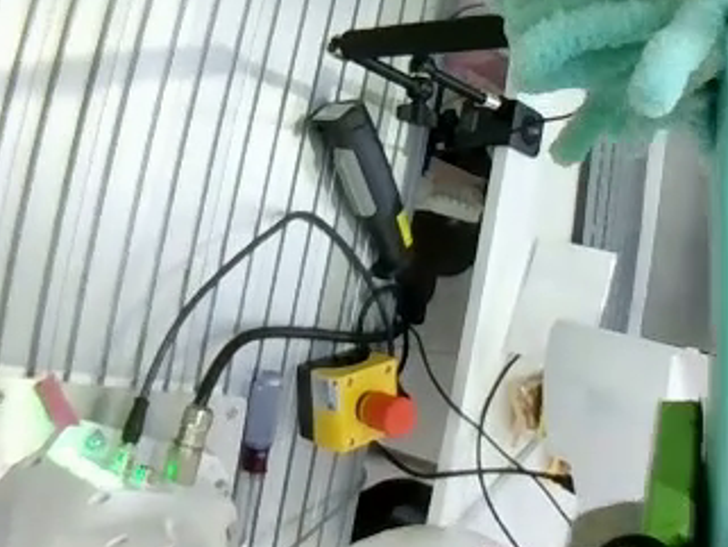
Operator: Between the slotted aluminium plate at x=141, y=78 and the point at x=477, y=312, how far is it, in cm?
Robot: 36.3
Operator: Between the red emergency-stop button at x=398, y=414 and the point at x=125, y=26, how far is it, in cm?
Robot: 38.3
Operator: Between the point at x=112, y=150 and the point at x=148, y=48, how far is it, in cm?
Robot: 7.7
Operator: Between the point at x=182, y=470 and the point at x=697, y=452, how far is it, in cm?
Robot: 46.8
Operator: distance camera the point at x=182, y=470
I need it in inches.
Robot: 21.3
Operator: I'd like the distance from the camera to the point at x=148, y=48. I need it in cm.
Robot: 54.3
